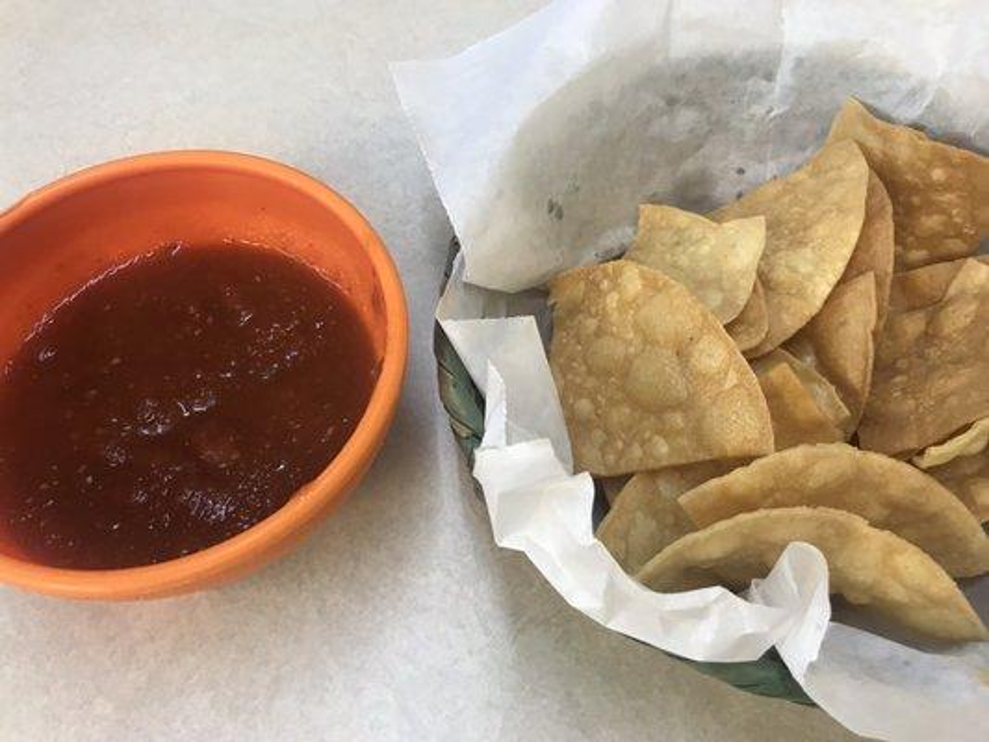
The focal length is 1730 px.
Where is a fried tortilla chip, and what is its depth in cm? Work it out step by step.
Position in the image: (845, 553)
Edge pixels: (663, 550), (967, 601)
Apparent span = sqrt((967 - 663)**2 + (601 - 550)**2) = 308 px
Physical span ~ 8.3 cm
Distance from the camera = focal length * physical span / apparent span = 1730 * 8.3 / 308 = 46.6 cm
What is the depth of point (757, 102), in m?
0.579
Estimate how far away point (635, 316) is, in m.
0.522
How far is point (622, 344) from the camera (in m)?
0.523
